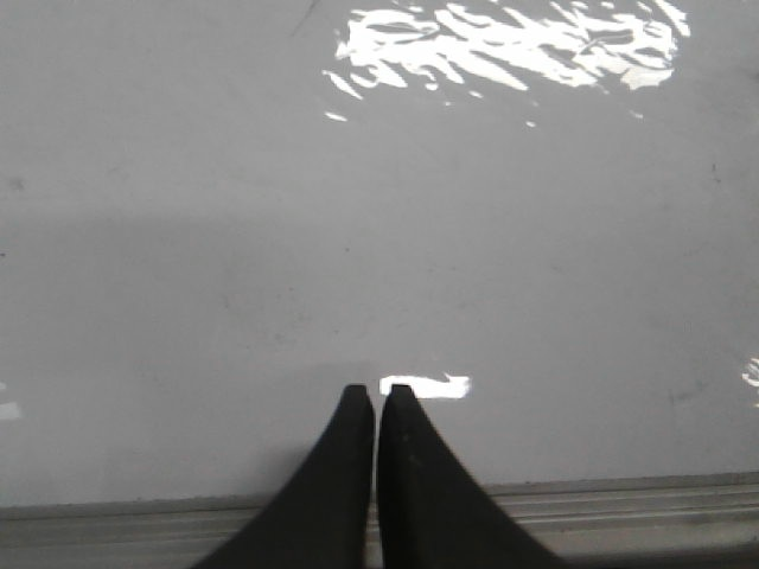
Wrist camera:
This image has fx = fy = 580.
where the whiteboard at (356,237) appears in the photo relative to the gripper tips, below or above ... Above
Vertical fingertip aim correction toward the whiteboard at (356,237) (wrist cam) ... Up
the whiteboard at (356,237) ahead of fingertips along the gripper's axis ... 0.052 m
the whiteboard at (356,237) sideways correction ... 0.005 m left
